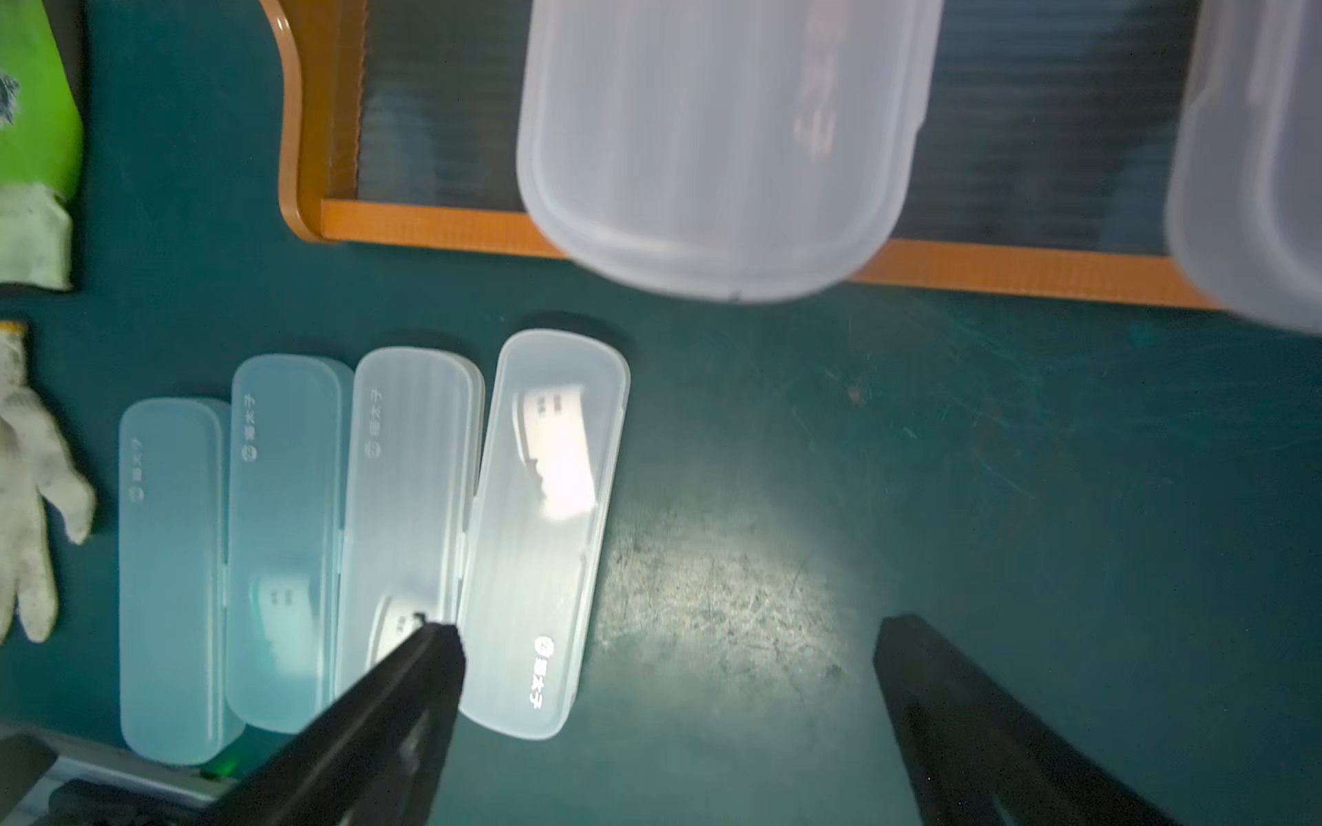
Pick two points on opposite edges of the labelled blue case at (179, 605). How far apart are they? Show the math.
True size ≈ 22.0 cm
Endpoints: (174, 399), (183, 764)
Size in the image = √((183 - 174)² + (764 - 399)²) = 365 px
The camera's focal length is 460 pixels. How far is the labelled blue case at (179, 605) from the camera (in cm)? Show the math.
Distance = focal length · true size / size in the image = 460 · 22.0 / 365 = 27.7 cm
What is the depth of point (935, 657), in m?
0.084
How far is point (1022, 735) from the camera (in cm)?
6.7
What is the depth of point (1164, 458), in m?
0.235
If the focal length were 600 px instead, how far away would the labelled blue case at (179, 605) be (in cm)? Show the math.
Distance = focal length · true size / size in the image = 600 · 22.0 / 365 = 36.2 cm
